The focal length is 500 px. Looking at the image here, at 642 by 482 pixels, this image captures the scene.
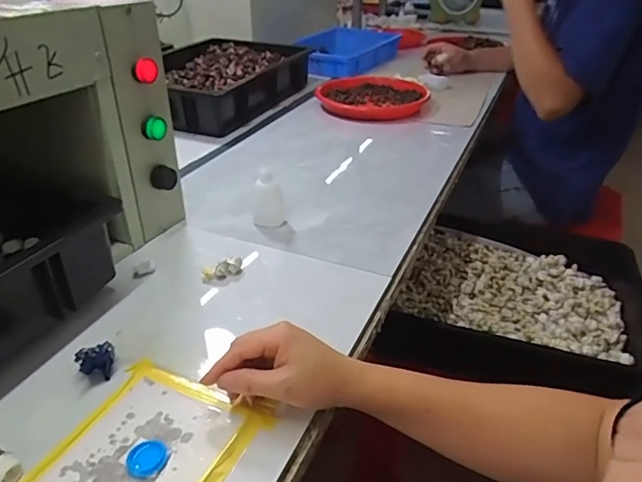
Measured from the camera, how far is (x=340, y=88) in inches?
47.12

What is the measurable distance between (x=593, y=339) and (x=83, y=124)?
78.7cm

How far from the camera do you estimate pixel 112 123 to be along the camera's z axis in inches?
22.12

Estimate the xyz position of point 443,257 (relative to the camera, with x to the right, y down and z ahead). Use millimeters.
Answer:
(225, 30, 913)

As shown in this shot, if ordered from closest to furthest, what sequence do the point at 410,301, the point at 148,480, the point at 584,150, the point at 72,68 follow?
the point at 148,480
the point at 72,68
the point at 410,301
the point at 584,150

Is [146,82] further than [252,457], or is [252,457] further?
[146,82]

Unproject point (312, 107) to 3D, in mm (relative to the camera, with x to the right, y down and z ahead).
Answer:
(-20, -303, 1129)

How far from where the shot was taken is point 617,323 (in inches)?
31.84

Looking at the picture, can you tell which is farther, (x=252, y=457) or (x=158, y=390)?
(x=158, y=390)

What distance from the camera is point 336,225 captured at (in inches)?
27.44

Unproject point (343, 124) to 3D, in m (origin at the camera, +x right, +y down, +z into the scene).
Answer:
(0.048, -0.249, 1.062)

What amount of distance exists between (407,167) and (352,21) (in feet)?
4.86

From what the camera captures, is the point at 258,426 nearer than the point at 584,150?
Yes

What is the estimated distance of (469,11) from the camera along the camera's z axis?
6.485ft

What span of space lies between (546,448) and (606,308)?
0.57 m

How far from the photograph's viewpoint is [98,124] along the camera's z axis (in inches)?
21.87

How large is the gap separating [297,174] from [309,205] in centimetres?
11.8

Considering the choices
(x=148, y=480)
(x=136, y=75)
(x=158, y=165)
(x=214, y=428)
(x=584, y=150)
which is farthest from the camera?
(x=584, y=150)

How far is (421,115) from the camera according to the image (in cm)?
109.6

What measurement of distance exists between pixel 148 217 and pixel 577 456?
20.96 inches

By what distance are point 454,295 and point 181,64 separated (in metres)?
0.94

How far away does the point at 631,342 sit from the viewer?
30.80 inches

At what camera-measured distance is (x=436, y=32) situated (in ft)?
6.39
